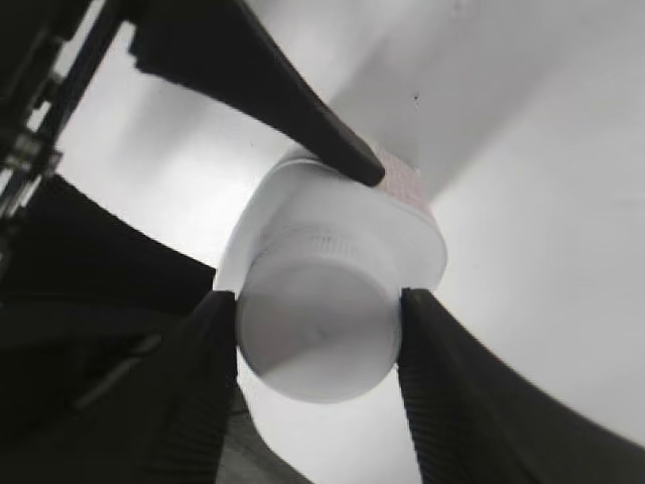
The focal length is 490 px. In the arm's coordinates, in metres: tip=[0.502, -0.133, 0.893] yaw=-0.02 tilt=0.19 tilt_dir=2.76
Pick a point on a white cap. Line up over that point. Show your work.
White cap: pixel (314, 353)
Going straight down, the gripper lands at: (320, 327)
Gap right in the picture ≈ 0.000 m
Gap up in the picture ≈ -0.001 m
Picture right, in the arm's axes = (cos(yaw), sin(yaw)) = (cos(-0.02), sin(-0.02)) = (1.000, -0.020)
Picture up, in the arm's axes = (-sin(yaw), cos(yaw)) = (0.020, 1.000)
Move = gap right × picture right + gap up × picture up = 0.000 × (1.000, -0.020) + (-0.001) × (0.020, 1.000) = (0.000, -0.001) m
Target = tip + move = (0.502, -0.133) + (0.000, -0.001) = (0.502, -0.134) m
Distance to move = √(0.000² + (-0.001)²) = 0.001 m
Lined up to begin with (within 0.02 m)? 0.001 < 0.02, so yes
